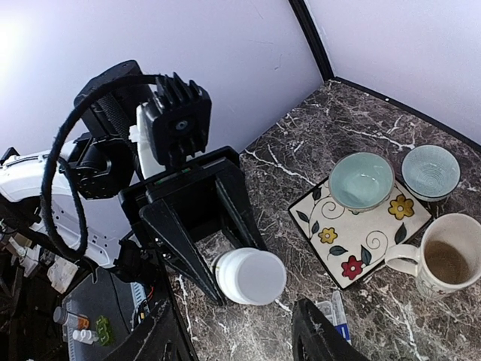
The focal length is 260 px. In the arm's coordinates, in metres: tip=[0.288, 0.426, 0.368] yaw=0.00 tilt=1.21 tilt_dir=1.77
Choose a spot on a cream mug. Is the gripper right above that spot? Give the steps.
Cream mug: pixel (446, 266)
Spot straight below the gripper: (342, 343)
Error right in the picture ~ 0.196 m
Error up in the picture ~ 0.069 m
Picture right, in the arm's axes = (cos(yaw), sin(yaw)) = (cos(0.00), sin(0.00)) = (1.000, 0.000)
Picture up, in the arm's axes = (-sin(yaw), cos(yaw)) = (0.000, 1.000)
Move = error right * picture right + error up * picture up = 0.196 * (1.000, 0.000) + 0.069 * (0.000, 1.000) = (0.196, 0.069) m
Target = tip + move = (0.288, 0.426) + (0.196, 0.069) = (0.484, 0.495) m
Distance to move = sqrt(0.196**2 + 0.069**2) = 0.208 m
Lined up (within 0.02 m)? 0.208 >= 0.02, so no
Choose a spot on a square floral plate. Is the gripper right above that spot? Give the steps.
Square floral plate: pixel (351, 242)
Spot straight below the gripper: (342, 343)
Error right in the picture ~ 0.048 m
Error up in the picture ~ 0.168 m
Picture right, in the arm's axes = (cos(yaw), sin(yaw)) = (cos(0.00), sin(0.00)) = (1.000, 0.000)
Picture up, in the arm's axes = (-sin(yaw), cos(yaw)) = (0.000, 1.000)
Move = error right * picture right + error up * picture up = 0.048 * (1.000, 0.000) + 0.168 * (0.000, 1.000) = (0.048, 0.168) m
Target = tip + move = (0.288, 0.426) + (0.048, 0.168) = (0.336, 0.594) m
Distance to move = sqrt(0.048**2 + 0.168**2) = 0.175 m
Lined up (within 0.02 m)? 0.175 >= 0.02, so no
